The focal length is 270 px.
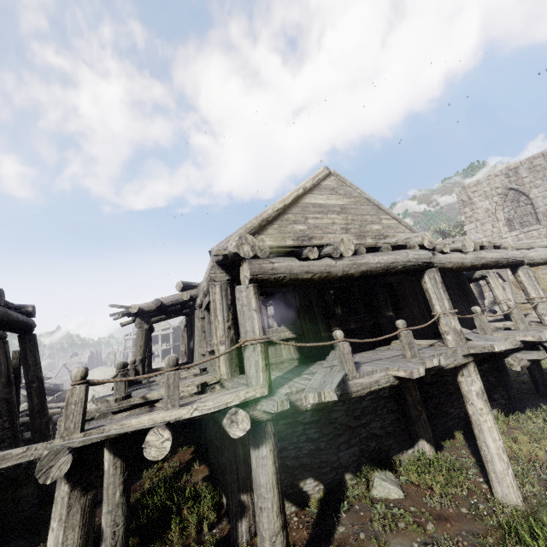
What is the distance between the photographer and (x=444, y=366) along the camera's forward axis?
5336 mm

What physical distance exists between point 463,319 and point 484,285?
12497 mm

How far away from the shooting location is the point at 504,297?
10914mm

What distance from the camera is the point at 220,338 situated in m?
6.13

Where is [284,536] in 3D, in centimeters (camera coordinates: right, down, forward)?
(14, 349, 363)

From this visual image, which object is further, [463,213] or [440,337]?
[463,213]

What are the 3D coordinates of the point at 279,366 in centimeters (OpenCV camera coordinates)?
(13, 223, 657)

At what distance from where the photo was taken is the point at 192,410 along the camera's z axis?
11.8 feet

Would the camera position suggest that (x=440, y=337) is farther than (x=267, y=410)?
Yes

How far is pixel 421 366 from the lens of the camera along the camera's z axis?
4578 millimetres

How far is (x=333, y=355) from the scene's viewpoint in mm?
6180

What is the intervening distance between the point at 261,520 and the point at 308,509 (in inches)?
107

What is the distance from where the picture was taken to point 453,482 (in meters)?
5.80

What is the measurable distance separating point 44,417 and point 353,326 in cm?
942

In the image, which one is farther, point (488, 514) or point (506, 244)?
point (506, 244)

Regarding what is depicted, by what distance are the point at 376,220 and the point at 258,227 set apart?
14.8 ft

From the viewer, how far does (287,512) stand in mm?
5734

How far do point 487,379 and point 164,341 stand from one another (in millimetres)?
46130

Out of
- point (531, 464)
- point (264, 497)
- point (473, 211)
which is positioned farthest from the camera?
point (473, 211)

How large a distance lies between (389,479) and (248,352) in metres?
4.81

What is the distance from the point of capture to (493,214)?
61.0ft

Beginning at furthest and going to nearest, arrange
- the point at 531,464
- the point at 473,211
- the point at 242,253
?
the point at 473,211 → the point at 531,464 → the point at 242,253

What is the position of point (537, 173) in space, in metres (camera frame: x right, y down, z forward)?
(16.15, -6.10, 16.75)
